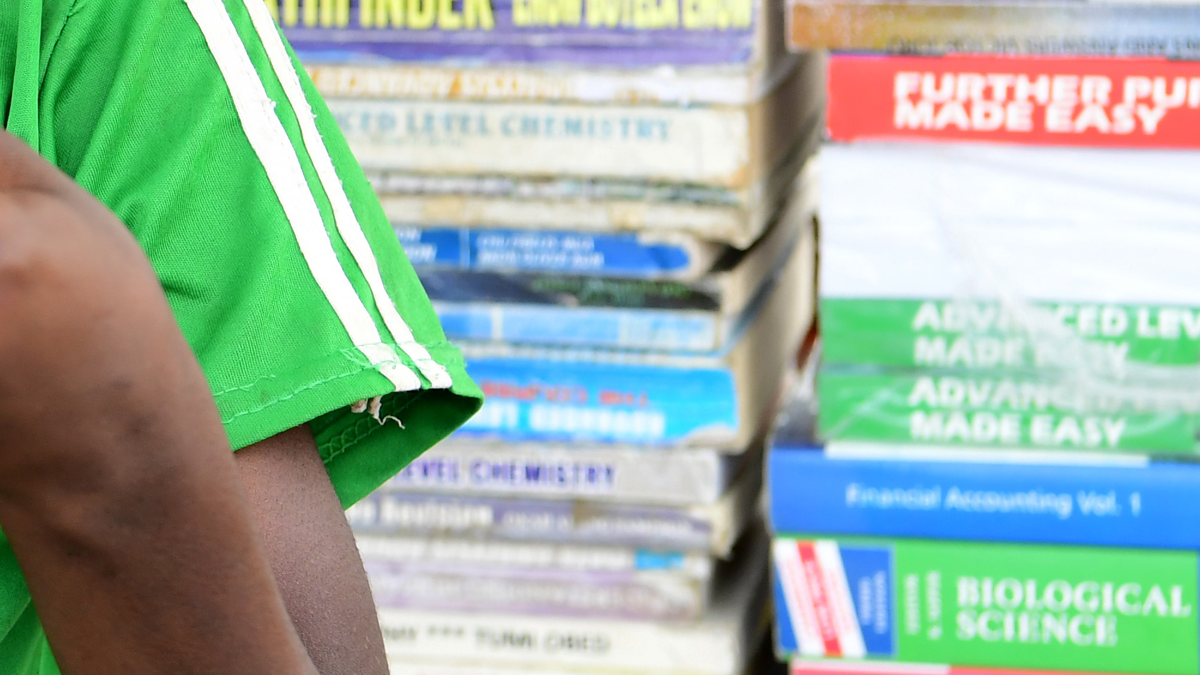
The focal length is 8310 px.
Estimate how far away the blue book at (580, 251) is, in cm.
255.0
